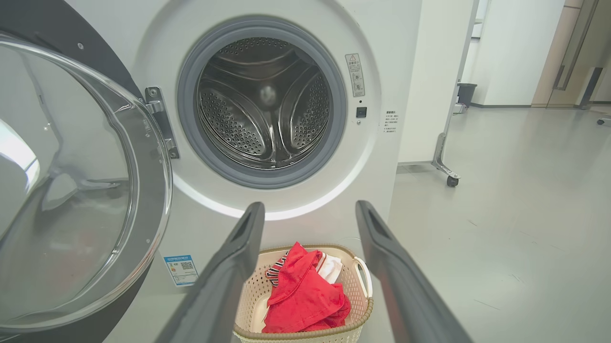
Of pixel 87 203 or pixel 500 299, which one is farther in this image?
pixel 500 299

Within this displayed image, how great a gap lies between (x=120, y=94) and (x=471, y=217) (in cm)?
110.5

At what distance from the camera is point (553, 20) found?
7.499 feet

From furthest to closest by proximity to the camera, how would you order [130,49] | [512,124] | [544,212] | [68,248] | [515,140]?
[512,124], [515,140], [544,212], [130,49], [68,248]

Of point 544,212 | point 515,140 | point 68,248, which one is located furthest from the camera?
point 515,140

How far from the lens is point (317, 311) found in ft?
1.487

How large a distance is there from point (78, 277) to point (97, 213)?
7.5cm

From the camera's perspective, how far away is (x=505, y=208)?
0.948 metres

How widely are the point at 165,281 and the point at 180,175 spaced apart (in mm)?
321

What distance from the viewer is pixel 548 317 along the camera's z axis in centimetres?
53.1

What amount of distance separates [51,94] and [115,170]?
12.3cm

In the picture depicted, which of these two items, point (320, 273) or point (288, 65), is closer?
point (320, 273)

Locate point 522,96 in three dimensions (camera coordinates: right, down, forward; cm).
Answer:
(264.0, -91.4, 270.0)

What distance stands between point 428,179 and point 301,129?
77.2cm

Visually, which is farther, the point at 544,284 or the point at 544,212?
the point at 544,212

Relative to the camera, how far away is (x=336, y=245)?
21.94 inches

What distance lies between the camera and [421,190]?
1081 mm

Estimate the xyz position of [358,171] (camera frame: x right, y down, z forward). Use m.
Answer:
(0.116, 0.003, 0.514)

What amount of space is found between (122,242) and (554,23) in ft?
12.967

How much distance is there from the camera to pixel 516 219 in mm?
880

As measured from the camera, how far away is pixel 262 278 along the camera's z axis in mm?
563

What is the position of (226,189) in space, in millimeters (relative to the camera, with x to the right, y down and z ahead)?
(-175, 41, 510)

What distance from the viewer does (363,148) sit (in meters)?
0.506
